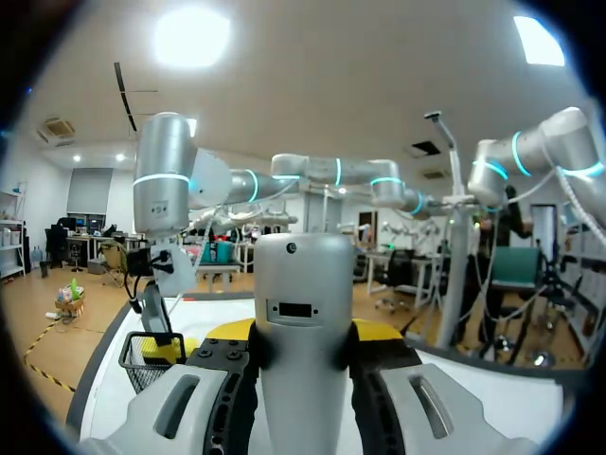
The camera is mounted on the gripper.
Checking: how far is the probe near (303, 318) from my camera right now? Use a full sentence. The camera is separated from the probe near (303, 318) by 7.9cm.
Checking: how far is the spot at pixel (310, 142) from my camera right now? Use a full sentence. The camera is separated from the spot at pixel (310, 142) by 319.9cm.
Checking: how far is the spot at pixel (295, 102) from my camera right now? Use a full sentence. The camera is separated from the spot at pixel (295, 102) by 211.4cm.
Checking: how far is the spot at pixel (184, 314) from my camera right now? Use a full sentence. The camera is separated from the spot at pixel (184, 314) by 44.7cm.
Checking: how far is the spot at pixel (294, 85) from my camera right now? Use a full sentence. The camera is separated from the spot at pixel (294, 85) by 177.7cm.
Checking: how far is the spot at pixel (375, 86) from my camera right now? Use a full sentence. The camera is separated from the spot at pixel (375, 86) by 162.9cm.
